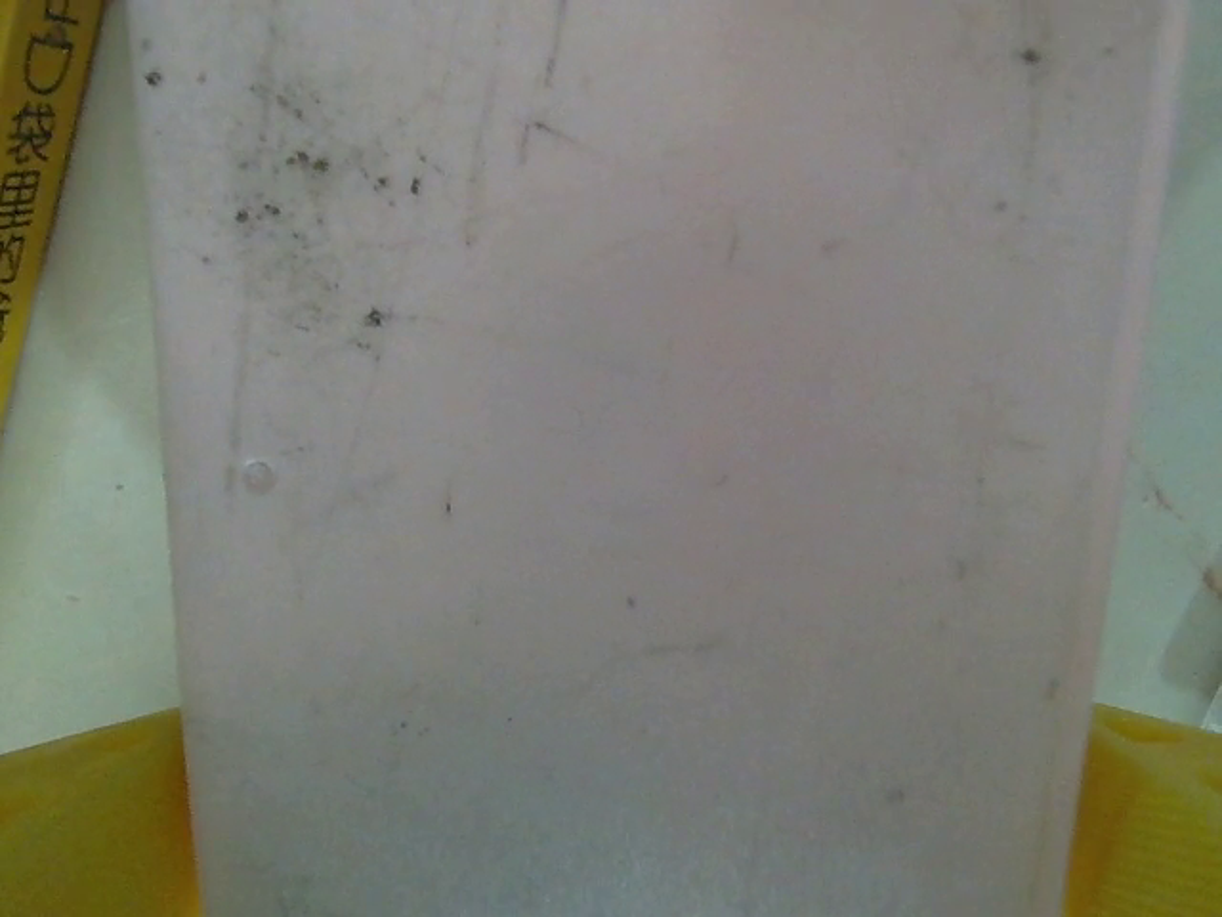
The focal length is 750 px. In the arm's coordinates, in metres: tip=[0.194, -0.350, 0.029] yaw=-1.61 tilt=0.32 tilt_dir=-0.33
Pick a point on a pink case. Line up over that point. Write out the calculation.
Pink case: pixel (631, 480)
Spot straight below the gripper: (624, 736)
Offset right in the picture ≈ -0.001 m
Offset up in the picture ≈ 0.036 m
Picture right, in the arm's axes = (cos(yaw), sin(yaw)) = (cos(-1.61), sin(-1.61)) = (-0.039, -0.999)
Picture up, in the arm's axes = (-sin(yaw), cos(yaw)) = (0.999, -0.039)
Move = offset right × picture right + offset up × picture up = -0.001 × (-0.039, -0.999) + 0.036 × (0.999, -0.039) = (0.036, 0.000) m
Goal = tip + move = (0.194, -0.350) + (0.036, 0.000) = (0.230, -0.350) m
Length of the move = √(0.036² + 0.000²) = 0.036 m
Lined up to begin with (within 0.02 m)? 0.036 ≥ 0.02, so no
